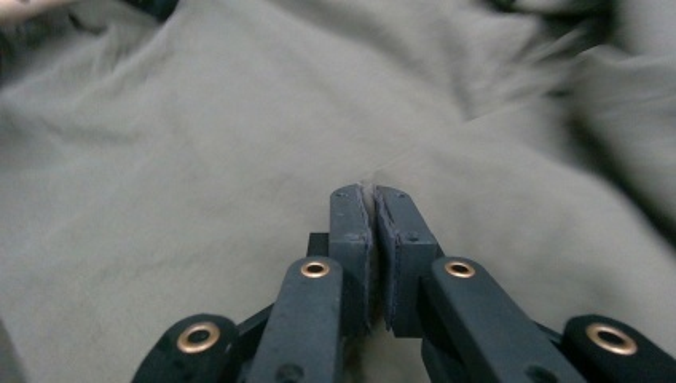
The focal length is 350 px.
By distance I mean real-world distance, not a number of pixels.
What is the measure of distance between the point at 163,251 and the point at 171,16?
16.5cm

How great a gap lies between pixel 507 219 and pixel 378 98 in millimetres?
89

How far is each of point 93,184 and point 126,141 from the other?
25 mm

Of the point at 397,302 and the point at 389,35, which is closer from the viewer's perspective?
the point at 397,302

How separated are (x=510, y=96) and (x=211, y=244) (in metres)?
0.155

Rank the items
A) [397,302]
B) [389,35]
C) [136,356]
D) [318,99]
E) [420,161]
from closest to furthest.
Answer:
[397,302] < [136,356] < [420,161] < [318,99] < [389,35]

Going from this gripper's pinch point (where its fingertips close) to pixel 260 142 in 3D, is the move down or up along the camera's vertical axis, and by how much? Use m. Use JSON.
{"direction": "up", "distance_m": 0.029}

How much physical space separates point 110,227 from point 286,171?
0.246 feet

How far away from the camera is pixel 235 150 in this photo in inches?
6.20

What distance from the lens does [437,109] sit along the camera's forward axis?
0.546 feet

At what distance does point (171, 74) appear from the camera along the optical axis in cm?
18.9

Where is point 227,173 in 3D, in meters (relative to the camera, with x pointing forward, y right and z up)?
(0.152, -0.048, 0.008)

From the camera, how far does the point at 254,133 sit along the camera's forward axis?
163 mm

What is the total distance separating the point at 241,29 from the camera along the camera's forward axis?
0.211 metres

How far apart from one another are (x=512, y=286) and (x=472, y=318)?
5.1cm

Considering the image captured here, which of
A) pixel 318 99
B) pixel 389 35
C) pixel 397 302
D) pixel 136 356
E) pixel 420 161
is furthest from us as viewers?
pixel 389 35

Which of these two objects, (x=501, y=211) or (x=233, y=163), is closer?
(x=501, y=211)

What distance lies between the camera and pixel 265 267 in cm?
11.4

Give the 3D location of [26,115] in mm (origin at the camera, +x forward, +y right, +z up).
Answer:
(178, -161, 39)

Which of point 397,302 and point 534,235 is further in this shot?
point 534,235

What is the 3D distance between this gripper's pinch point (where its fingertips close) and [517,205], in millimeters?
51

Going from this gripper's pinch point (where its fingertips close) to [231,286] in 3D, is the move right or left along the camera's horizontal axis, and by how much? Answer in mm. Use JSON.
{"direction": "left", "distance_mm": 44}

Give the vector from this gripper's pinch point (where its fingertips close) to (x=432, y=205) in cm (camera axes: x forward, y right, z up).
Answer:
(1.2, 2.5, 0.2)

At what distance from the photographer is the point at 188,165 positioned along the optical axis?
0.154m

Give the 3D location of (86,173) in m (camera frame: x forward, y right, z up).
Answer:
(0.156, -0.113, 0.008)

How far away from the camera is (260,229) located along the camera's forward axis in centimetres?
13.9

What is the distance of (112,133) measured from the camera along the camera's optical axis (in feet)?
0.550
